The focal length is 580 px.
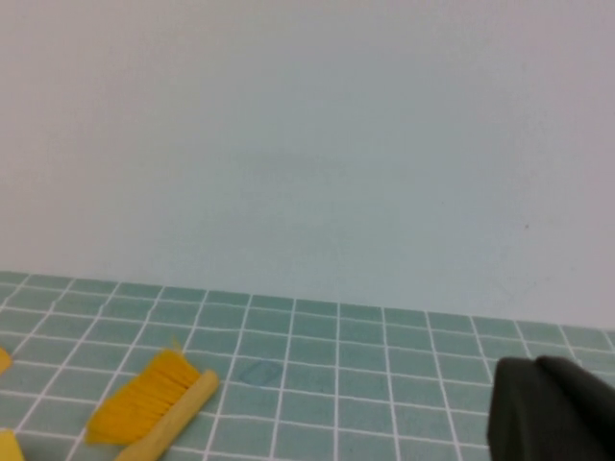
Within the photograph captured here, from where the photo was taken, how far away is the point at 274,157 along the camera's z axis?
55.3cm

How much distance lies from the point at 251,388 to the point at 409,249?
0.21m

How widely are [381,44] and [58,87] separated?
0.29 metres

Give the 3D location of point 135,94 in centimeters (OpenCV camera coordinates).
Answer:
(-15.4, -13.5, 53.2)

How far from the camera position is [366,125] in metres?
0.53

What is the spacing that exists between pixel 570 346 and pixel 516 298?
0.07 metres

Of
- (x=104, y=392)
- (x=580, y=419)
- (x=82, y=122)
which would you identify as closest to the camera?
(x=580, y=419)

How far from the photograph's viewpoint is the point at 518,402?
99 mm

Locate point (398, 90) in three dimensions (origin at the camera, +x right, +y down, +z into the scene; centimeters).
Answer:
(8.1, -13.4, 51.4)

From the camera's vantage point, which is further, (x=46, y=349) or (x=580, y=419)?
(x=46, y=349)

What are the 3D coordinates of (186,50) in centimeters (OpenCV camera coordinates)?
(-10.3, -16.8, 50.9)

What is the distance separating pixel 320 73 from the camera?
510mm

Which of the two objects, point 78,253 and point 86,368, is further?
point 78,253

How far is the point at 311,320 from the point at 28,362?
0.26 m

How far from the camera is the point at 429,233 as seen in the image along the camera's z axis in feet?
1.92

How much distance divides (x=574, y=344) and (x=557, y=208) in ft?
0.48

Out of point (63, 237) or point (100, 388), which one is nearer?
point (100, 388)

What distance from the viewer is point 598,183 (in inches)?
21.52

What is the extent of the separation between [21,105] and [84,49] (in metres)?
0.09

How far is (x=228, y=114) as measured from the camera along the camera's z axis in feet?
1.75

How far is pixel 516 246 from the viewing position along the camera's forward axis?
0.58m

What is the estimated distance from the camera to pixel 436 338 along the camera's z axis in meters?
0.59

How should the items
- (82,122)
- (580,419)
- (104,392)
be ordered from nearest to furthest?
1. (580,419)
2. (104,392)
3. (82,122)
